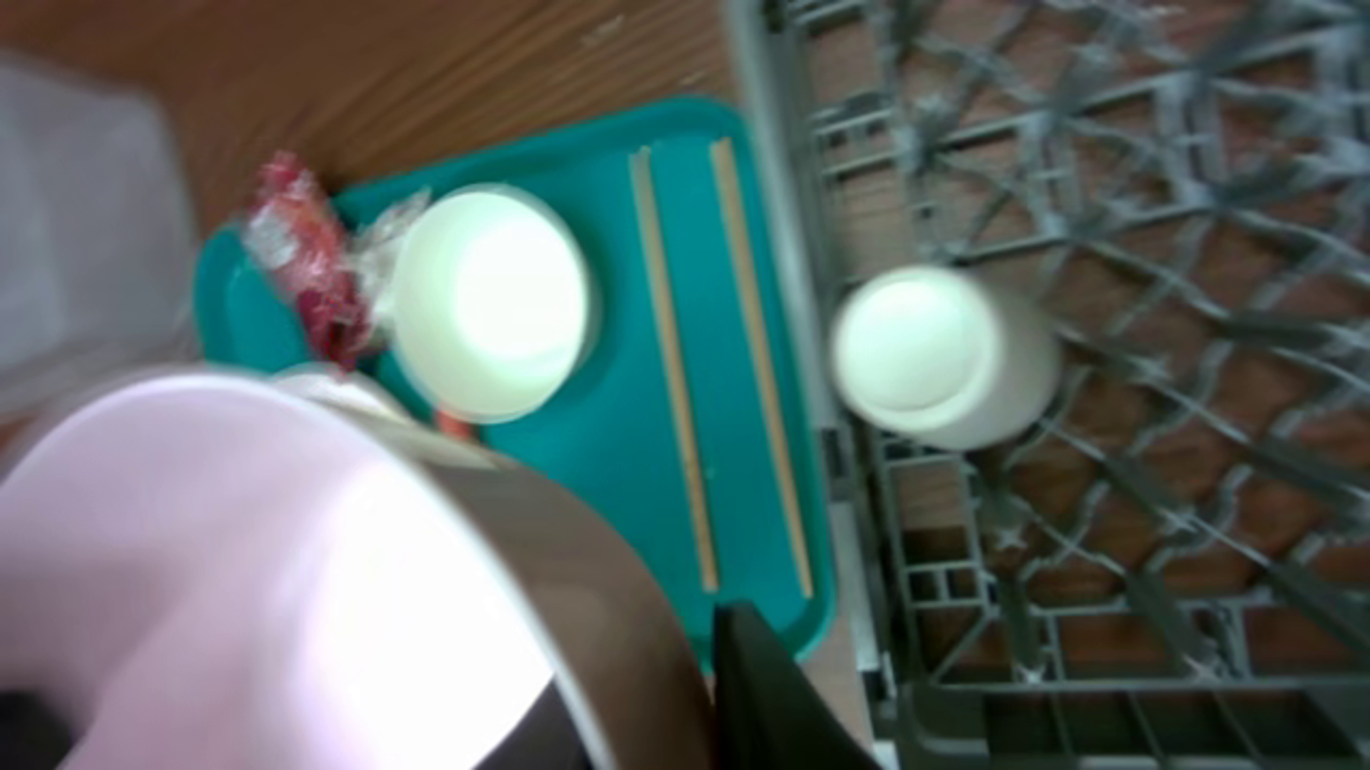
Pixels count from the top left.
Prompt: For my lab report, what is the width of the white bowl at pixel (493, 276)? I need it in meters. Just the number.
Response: 0.117

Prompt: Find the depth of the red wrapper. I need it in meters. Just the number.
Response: 0.426

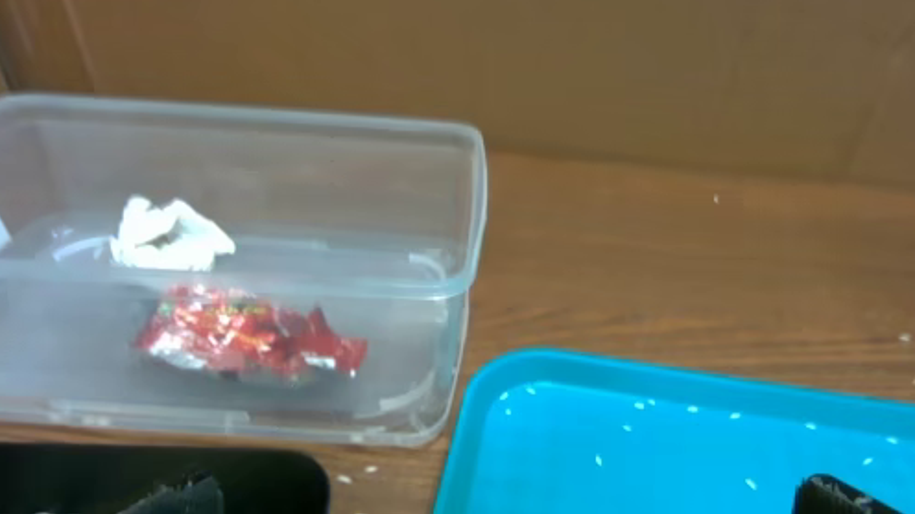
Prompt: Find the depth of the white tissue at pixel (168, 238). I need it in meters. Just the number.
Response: 0.393

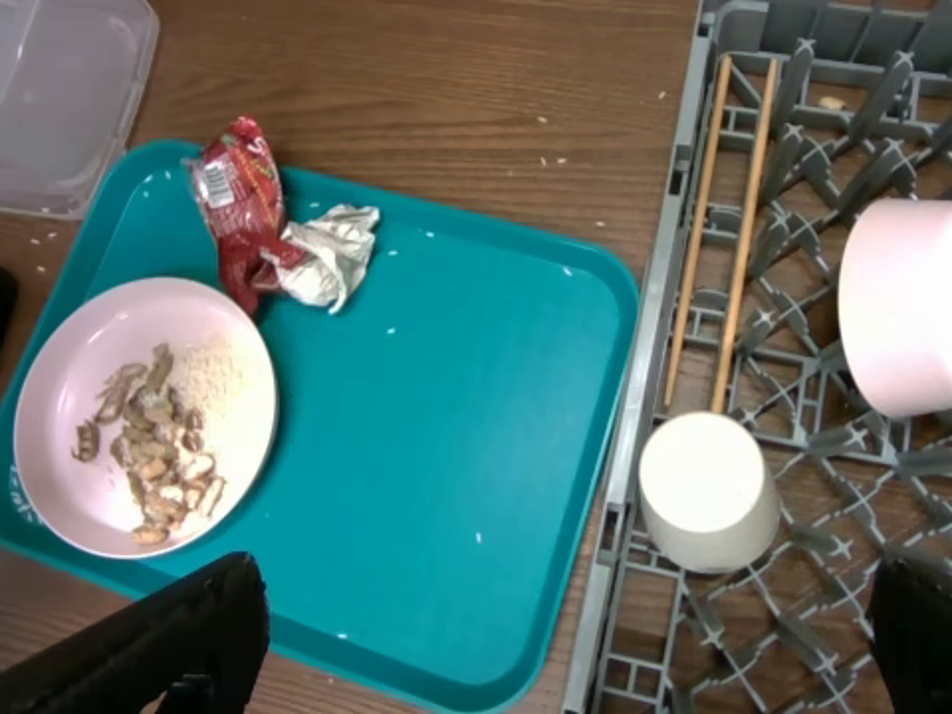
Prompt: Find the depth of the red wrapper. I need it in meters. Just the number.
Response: 0.442

